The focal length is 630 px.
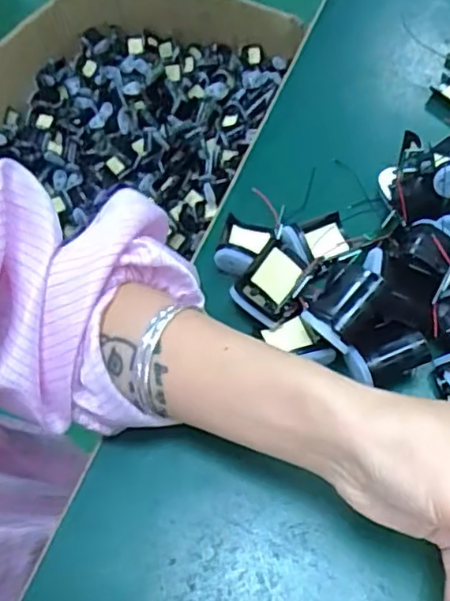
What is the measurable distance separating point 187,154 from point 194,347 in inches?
32.74

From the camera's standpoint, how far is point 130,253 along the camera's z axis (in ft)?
1.083

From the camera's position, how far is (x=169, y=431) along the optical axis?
0.352 metres

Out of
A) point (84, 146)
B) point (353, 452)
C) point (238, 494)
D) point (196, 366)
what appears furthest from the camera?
point (84, 146)

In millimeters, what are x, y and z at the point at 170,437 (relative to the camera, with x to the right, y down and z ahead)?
(-29, 77, 351)

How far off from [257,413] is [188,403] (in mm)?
41

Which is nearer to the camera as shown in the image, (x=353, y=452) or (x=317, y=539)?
(x=353, y=452)

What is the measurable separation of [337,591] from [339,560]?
1.5 centimetres

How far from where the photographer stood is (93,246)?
328 millimetres

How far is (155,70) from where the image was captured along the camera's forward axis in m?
1.188

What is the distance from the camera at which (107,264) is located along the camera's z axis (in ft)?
1.052

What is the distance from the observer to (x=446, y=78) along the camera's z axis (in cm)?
47.1

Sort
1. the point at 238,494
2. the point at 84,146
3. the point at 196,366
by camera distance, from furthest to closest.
the point at 84,146 > the point at 238,494 > the point at 196,366

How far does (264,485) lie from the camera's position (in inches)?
13.01

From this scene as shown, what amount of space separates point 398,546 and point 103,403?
0.168 m

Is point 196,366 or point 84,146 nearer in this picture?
point 196,366

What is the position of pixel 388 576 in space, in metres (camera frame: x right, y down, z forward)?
(0.083, 0.140, 0.304)

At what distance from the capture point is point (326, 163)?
0.433 metres

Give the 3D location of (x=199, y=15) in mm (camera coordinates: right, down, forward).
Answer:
(-42, -516, 1193)

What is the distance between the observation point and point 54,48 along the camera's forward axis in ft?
4.323

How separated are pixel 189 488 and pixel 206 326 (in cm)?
9.3

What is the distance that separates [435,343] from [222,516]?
150 mm
